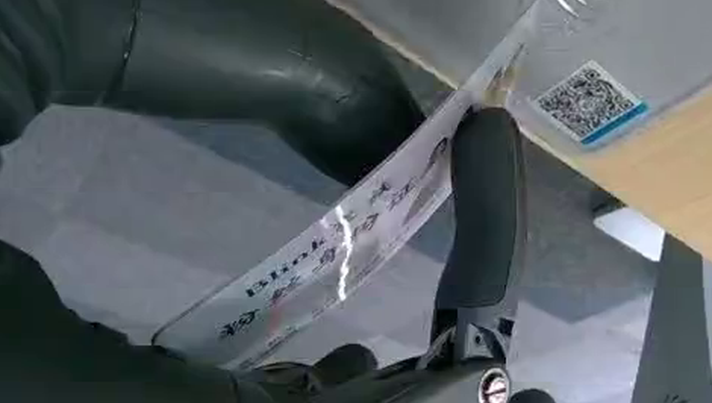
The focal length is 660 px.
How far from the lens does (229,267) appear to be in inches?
80.91

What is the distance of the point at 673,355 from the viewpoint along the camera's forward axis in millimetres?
1199

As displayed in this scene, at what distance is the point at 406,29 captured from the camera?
164 millimetres

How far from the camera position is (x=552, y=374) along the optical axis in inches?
92.45

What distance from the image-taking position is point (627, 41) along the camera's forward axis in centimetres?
15.6

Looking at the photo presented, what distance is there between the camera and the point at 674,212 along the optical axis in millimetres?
252

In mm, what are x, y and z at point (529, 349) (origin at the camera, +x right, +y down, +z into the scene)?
(599, 510, 2183)

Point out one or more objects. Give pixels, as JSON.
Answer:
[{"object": "card", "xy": [362, 229]}]

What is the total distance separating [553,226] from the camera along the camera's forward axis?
5.187 feet

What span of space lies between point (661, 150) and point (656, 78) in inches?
2.79

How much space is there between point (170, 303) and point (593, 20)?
2.275m

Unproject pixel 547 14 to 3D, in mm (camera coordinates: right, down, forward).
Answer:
(46, -44, 153)

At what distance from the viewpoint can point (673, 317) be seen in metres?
1.236
